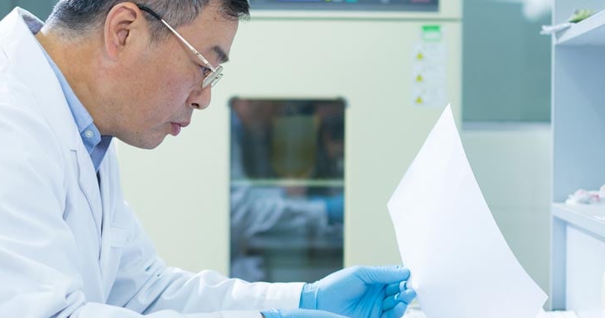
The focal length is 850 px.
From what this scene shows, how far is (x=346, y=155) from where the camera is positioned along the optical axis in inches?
89.7

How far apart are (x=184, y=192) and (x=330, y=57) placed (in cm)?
52

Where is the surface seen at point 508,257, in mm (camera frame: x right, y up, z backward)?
(256, -122, -1071)

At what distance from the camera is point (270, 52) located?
2235 mm

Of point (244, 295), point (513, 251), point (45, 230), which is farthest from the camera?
point (513, 251)

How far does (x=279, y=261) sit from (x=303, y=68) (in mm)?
549

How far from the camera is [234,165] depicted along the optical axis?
7.55 ft

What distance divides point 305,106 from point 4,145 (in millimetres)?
1397

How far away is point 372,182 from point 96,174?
3.70 ft

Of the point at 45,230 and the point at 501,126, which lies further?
the point at 501,126

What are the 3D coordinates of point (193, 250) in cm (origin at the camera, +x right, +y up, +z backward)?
(-29, -24, -221)

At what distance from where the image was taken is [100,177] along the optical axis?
1303 mm

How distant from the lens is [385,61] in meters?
2.26

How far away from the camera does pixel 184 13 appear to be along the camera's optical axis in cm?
120

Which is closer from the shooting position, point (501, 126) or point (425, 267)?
point (425, 267)

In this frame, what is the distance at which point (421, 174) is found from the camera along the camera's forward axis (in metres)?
1.15

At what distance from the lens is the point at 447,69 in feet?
7.39

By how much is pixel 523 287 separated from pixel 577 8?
67cm

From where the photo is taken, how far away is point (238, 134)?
7.55ft

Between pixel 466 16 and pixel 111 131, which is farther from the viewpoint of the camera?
pixel 466 16

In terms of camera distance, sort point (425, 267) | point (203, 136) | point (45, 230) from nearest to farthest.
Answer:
1. point (45, 230)
2. point (425, 267)
3. point (203, 136)

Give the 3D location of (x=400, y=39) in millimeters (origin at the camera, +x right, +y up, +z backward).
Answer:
(256, 314, -2252)

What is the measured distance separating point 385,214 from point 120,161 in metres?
0.71
